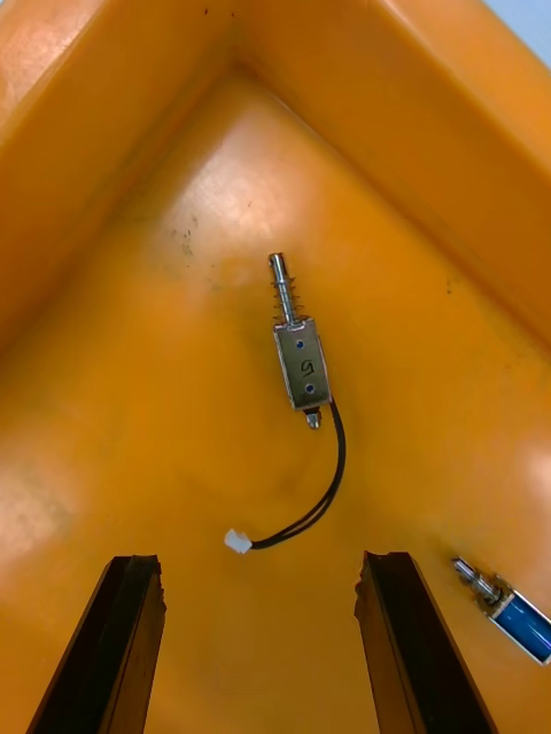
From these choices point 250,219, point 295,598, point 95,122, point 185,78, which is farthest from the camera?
point 295,598

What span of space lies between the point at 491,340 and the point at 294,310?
0.252ft

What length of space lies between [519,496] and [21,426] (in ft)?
0.638

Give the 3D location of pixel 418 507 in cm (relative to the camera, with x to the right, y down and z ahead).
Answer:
(6.1, 6.0, 17.7)

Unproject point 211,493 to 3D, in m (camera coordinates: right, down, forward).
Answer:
(-0.020, 0.053, 0.172)

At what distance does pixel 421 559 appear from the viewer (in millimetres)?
180

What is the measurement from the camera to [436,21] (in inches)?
3.67

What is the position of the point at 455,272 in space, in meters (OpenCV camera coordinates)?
(0.070, -0.031, 0.164)

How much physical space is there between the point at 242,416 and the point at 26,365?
0.265 feet

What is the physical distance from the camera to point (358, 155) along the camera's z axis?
150 millimetres

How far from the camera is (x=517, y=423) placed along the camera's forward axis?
17.4 centimetres

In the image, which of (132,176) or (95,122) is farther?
(132,176)

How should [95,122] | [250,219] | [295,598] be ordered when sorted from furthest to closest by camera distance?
[295,598] → [250,219] → [95,122]

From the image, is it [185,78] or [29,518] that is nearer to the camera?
[185,78]

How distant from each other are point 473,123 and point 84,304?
13.2cm

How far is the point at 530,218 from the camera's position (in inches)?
4.60

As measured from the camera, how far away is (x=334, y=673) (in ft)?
0.608

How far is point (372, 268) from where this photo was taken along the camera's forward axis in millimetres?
163

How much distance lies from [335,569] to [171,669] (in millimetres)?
79

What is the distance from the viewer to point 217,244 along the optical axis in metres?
0.160

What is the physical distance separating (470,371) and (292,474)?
0.078 metres

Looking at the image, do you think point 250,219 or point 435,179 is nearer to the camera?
point 435,179

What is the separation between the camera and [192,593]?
0.584ft
